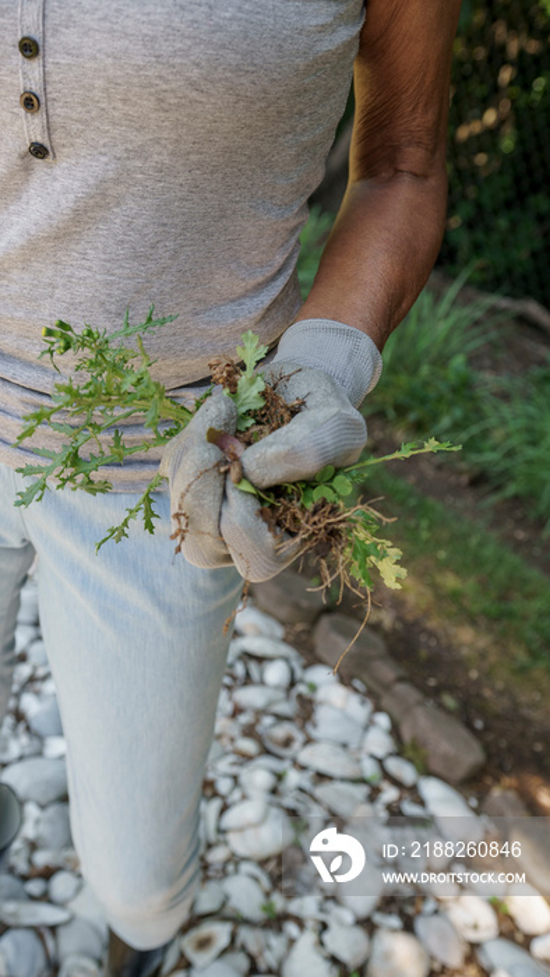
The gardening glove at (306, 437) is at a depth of 76.9 centimeters.
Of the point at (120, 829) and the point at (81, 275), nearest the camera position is the point at (81, 275).
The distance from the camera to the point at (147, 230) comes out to 81.5 centimeters.
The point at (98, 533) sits 93.2 centimeters from the camera.
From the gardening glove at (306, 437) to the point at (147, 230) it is 18.2 centimeters.
